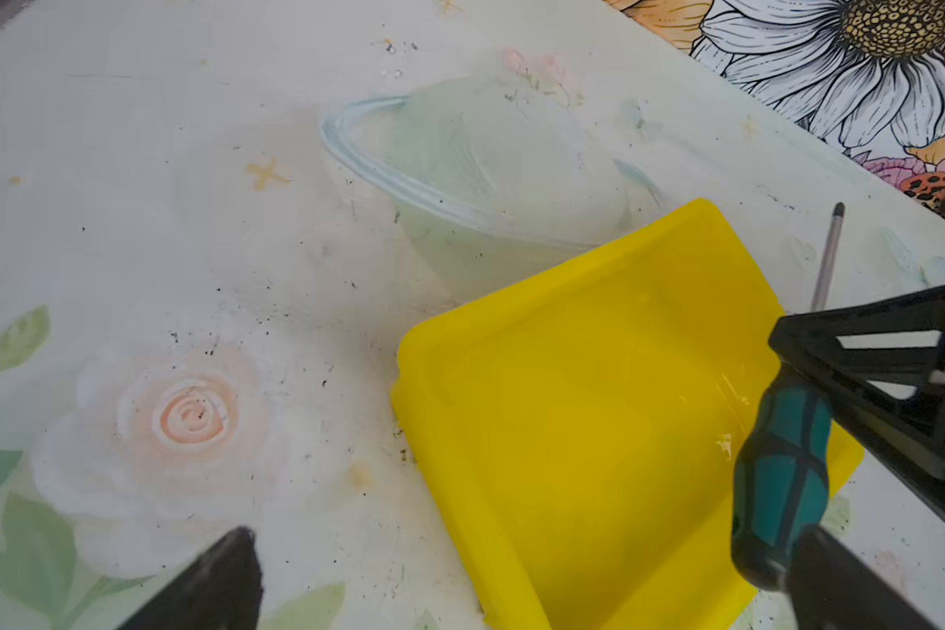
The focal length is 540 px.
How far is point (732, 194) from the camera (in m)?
0.505
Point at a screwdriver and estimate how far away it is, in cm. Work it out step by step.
Pixel: (780, 465)
Opposite edges: (776, 590), (787, 365)
Size in pixels = √((787 − 776)² + (590 − 365)²) = 225 px
Real size ≈ 8.2 cm
Distance from the camera = focal length × real size / size in pixels = 540 × 8.2 / 225 = 19.7 cm
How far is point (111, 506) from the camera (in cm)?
23.0
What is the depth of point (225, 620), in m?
0.083
